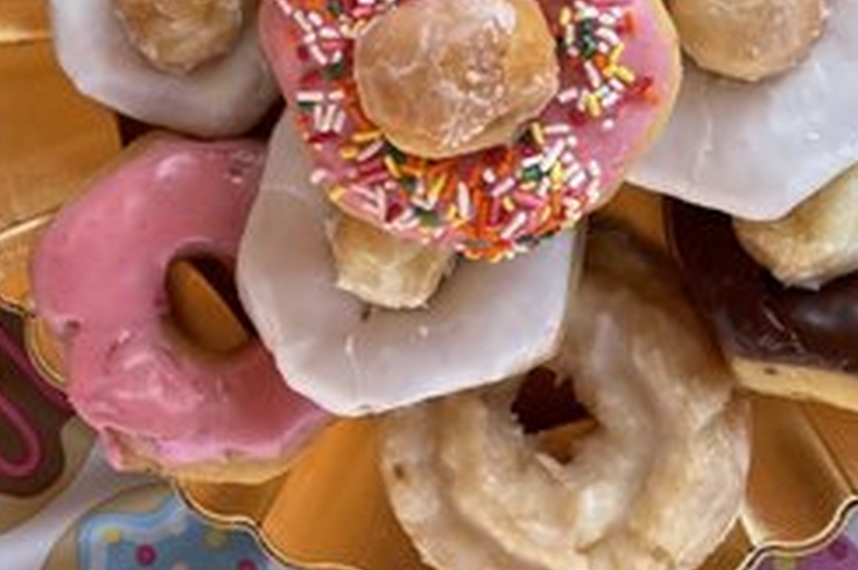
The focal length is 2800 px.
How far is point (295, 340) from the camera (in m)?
0.715
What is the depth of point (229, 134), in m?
0.758
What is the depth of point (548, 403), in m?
0.768
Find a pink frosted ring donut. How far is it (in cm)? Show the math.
Pixel: (138, 316)
Edges: (127, 152), (201, 473)
Size in the image = √((201 - 127)² + (473 - 152)²) = 329 px
Physical size ≈ 8.7 cm
Distance from the camera = focal length · physical size / size in the image = 2800 · 8.7 / 329 = 74.0 cm
